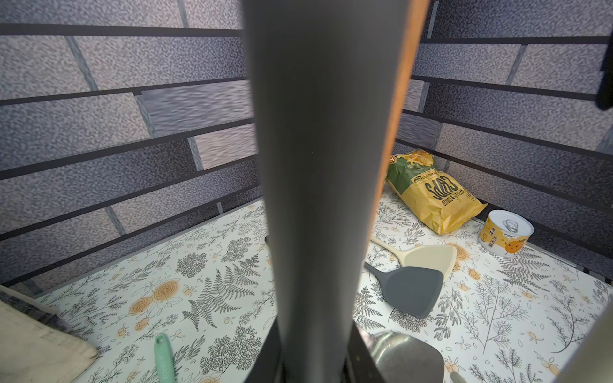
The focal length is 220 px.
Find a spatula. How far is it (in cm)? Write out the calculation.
Location: (412, 285)
Edge pixels: (398, 309), (404, 267)
Size in the image = √((404 − 398)² + (309 − 267)²) = 42 px
Real size ≈ 7.3 cm
Depth = focal length × real size / size in the image = 220 × 7.3 / 42 = 38.2 cm
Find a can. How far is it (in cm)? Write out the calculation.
Location: (507, 229)
Edge pixels: (496, 254), (515, 213)
Size in the image = √((515 − 496)² + (254 − 213)²) = 45 px
Real size ≈ 9.1 cm
Depth = focal length × real size / size in the image = 220 × 9.1 / 45 = 44.5 cm
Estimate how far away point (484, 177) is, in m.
0.578
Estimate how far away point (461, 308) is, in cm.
36.9
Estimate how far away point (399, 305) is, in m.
0.364
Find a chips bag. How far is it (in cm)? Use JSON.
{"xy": [443, 205], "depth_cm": 52.4}
